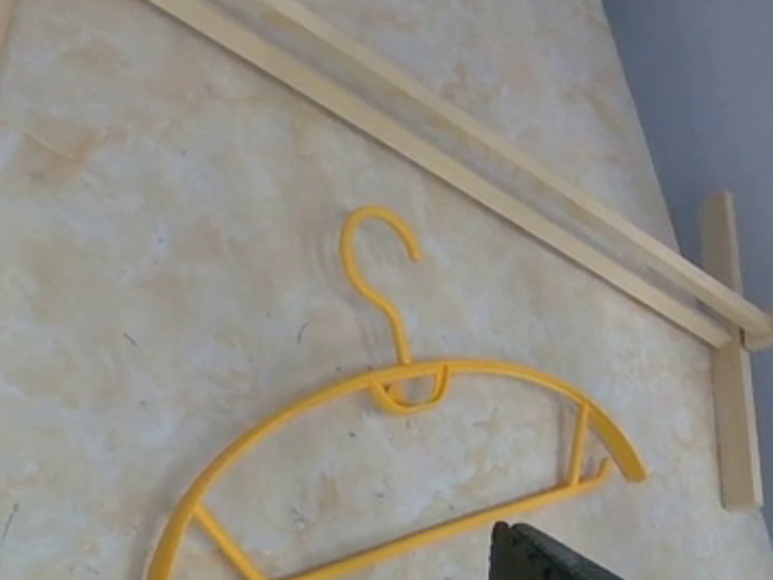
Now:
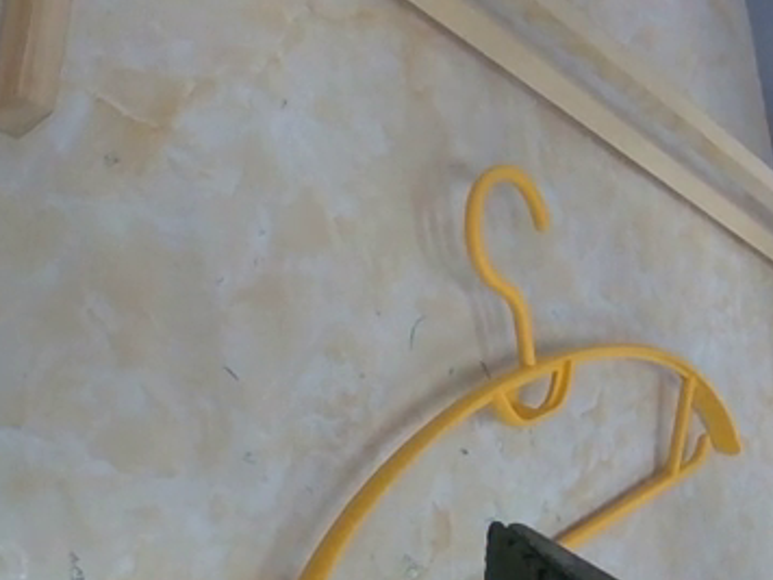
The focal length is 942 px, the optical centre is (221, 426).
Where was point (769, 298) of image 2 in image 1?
[680, 357]
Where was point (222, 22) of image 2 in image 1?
[132, 93]
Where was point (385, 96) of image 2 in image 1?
[275, 156]
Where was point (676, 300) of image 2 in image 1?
[573, 345]
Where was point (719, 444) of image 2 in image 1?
[626, 471]
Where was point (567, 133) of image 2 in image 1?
[453, 200]
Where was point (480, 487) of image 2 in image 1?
[369, 466]
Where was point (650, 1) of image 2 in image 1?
[535, 109]
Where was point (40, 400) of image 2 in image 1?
out of view
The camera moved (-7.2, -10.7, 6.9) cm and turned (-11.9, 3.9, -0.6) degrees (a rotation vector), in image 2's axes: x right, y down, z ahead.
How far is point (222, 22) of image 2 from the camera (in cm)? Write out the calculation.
In image 1: (132, 93)
Lens distortion: small
Corrected for the turn = (132, 93) rotated by (11.9, -3.9, 0.6) degrees = (59, -154)
Disparity in y = -154 - 22 = -176 px
Pixels from centre = -154 - 426 = -580 px
Depth = (focal length * move down - pixels from centre * move ahead) / disparity = (942 * (-10.7) - (-580) * 6.9) / (-176) = (-10079.4 - (-4002)) / (-176) = -6077.4 / (-176) = 34.5 cm
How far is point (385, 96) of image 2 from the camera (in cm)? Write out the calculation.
In image 1: (275, 156)
Lens distortion: small
Corrected for the turn = (275, 156) rotated by (11.9, -3.9, 0.6) degrees = (217, -72)
Disparity in x = 217 - 385 = -168 px
Pixels from centre = 217 - 221 = -4 px
Depth = (focal length * move right - pixels from centre * move ahead) / disparity = (942 * (-7.2) - (-4) * 6.9) / (-168) = (-6782.4 - (-27.6)) / (-168) = -6754.8 / (-168) = 40.2 cm
